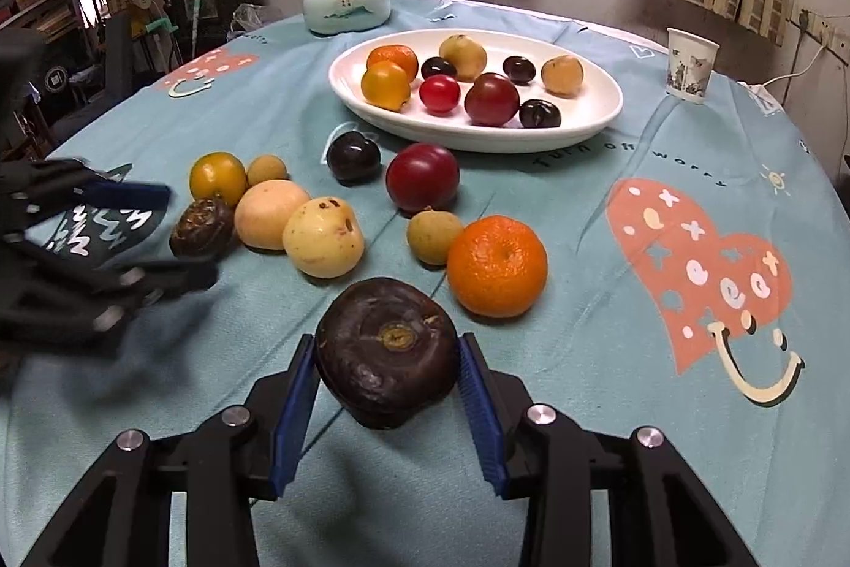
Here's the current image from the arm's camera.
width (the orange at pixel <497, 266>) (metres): 0.044
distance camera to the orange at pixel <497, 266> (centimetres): 14.7
